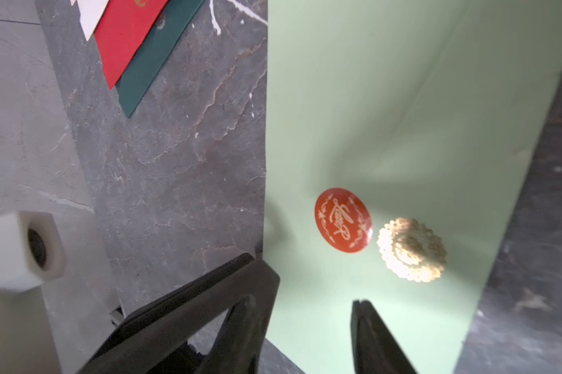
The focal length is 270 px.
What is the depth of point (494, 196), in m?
0.089
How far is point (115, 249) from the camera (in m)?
0.359
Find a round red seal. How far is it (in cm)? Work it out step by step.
Position in the image: (343, 219)
Edge pixels: (321, 194), (365, 247)
Size in pixels = sqrt((365 - 321)^2 + (247 - 194)^2) = 69 px
Real size: about 3.0 cm
Depth = focal length * real size / size in pixels = 270 * 3.0 / 69 = 11.7 cm
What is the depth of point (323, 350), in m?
0.156
